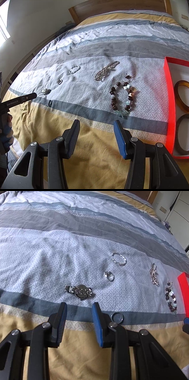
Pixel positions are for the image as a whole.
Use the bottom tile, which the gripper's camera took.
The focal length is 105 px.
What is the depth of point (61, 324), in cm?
8.6
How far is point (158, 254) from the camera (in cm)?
30.6
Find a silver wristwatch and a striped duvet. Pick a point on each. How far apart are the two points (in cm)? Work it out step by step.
Silver wristwatch: pixel (79, 291), depth: about 16.6 cm
Striped duvet: pixel (16, 252), depth: about 18.4 cm
Offset across the image: about 15.1 cm
Depth offset = 18.4 - 16.6 = 1.8 cm
Distance = sqrt(offset across the image^2 + depth offset^2) = sqrt(15.1^2 + 1.8^2) = 15.2 cm
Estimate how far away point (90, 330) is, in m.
0.137
